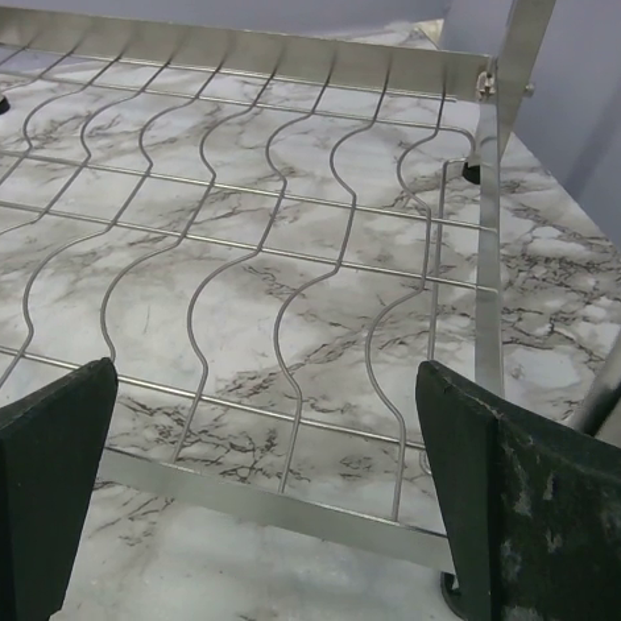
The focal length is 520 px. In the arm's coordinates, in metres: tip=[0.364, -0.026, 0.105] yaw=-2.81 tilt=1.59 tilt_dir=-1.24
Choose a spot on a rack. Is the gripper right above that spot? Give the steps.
Rack: pixel (253, 90)
Going straight down, the gripper lands at: (272, 498)
Error right in the image ≈ -0.018 m
Error up in the image ≈ 0.340 m
Image right, in the arm's axes = (cos(yaw), sin(yaw)) = (cos(-2.81), sin(-2.81)) = (-0.946, -0.326)
Image up, in the arm's axes = (-sin(yaw), cos(yaw)) = (0.326, -0.946)
Move = error right · image right + error up · image up = -0.018 · (-0.946, -0.326) + 0.340 · (0.326, -0.946) = (0.128, -0.316) m
New position = tip + move = (0.364, -0.026) + (0.128, -0.316) = (0.492, -0.342) m
Length of the move = √(0.128² + (-0.316)²) = 0.341 m
Lined up (within 0.02 m)? 0.341 ≥ 0.02, so no
